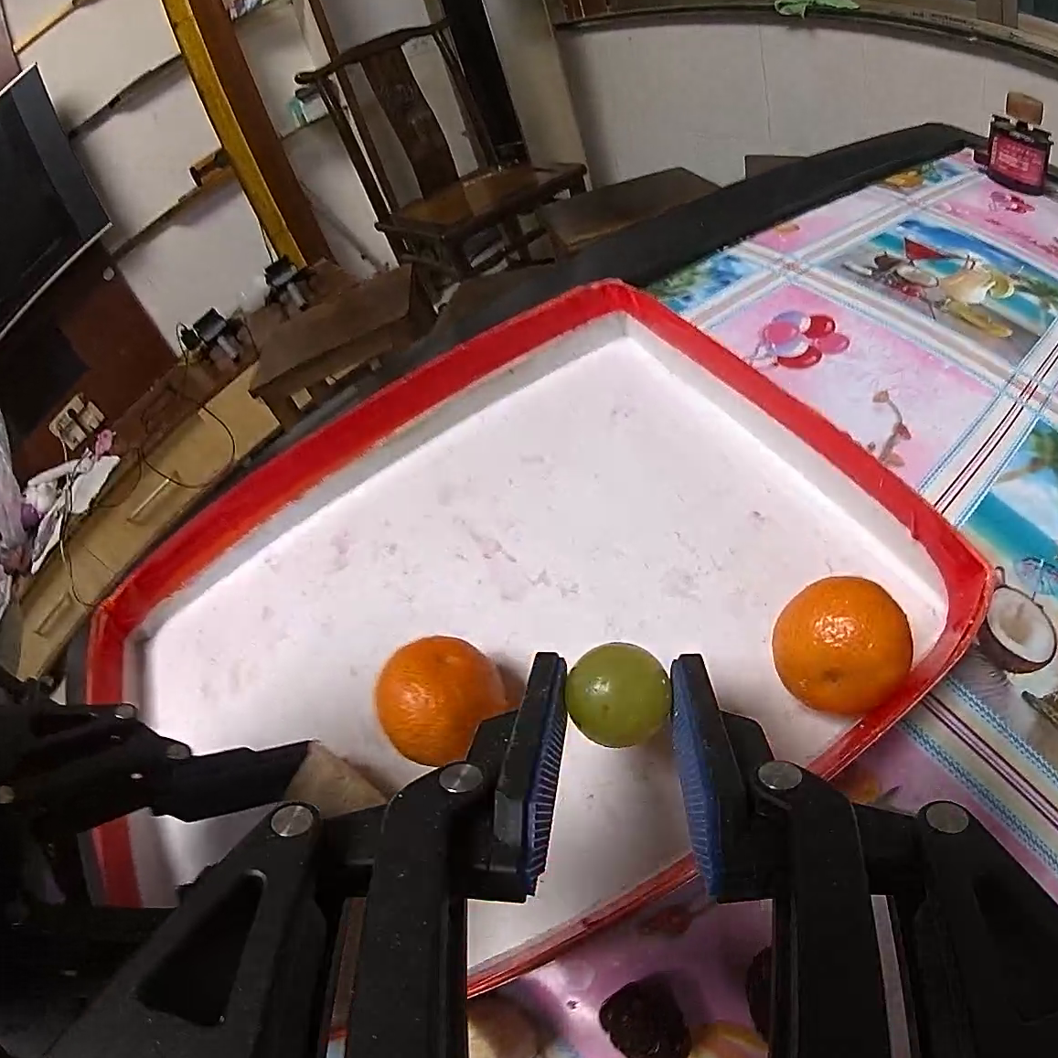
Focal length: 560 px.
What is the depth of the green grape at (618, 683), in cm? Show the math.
Physical size ≈ 2.3 cm
Edges: (618, 643), (618, 748)
Size in the image = 748 − 643 = 105 px
Distance = focal length × physical size ÷ size in the image = 560 × 2.3 ÷ 105 = 12.3 cm
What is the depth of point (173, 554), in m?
0.197
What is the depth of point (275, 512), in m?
0.216
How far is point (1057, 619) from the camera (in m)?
0.141
